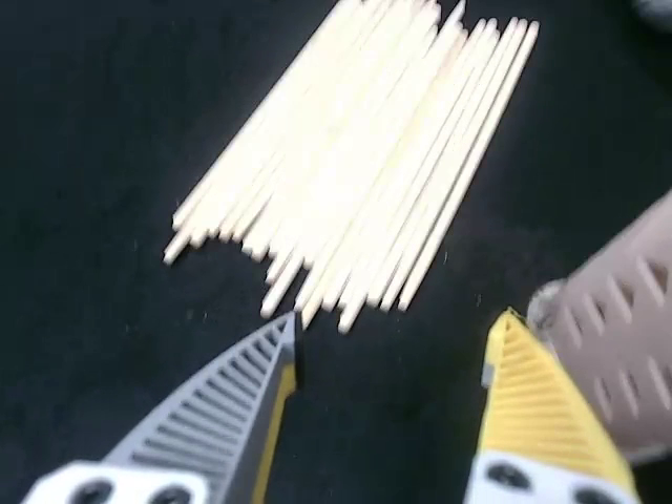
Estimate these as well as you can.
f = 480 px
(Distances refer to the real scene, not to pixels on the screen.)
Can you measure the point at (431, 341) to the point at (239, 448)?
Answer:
About 0.136 metres.
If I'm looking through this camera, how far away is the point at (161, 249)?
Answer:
About 0.222 metres.
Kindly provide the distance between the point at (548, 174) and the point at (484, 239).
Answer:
About 0.053 metres.
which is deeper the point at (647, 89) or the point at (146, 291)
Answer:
The point at (647, 89).
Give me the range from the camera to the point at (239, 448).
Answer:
About 0.084 metres.
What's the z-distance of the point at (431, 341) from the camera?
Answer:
About 0.206 metres.
